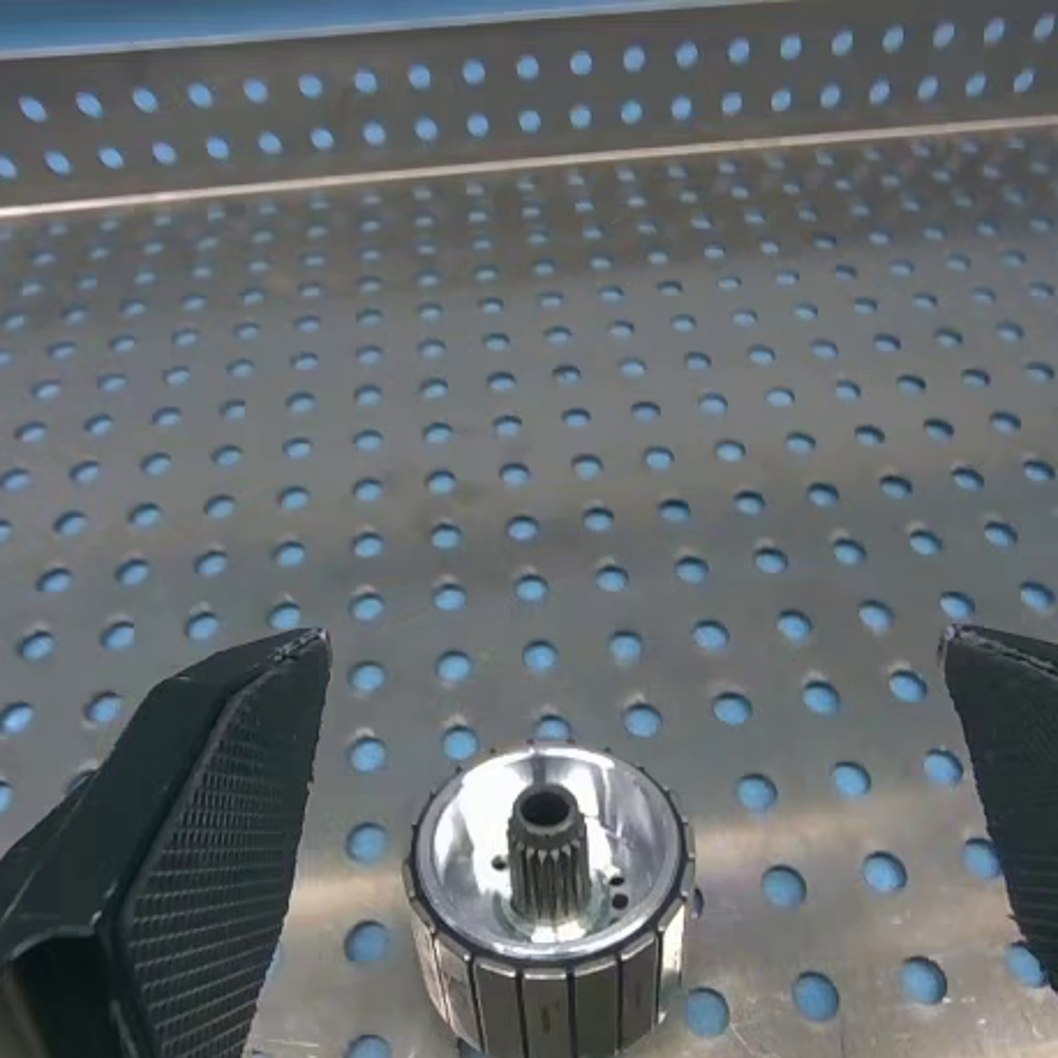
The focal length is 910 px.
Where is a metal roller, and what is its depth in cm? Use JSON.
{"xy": [548, 872], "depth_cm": 14.9}
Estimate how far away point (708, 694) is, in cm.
21.5
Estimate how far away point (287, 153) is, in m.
0.351
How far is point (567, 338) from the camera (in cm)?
30.5
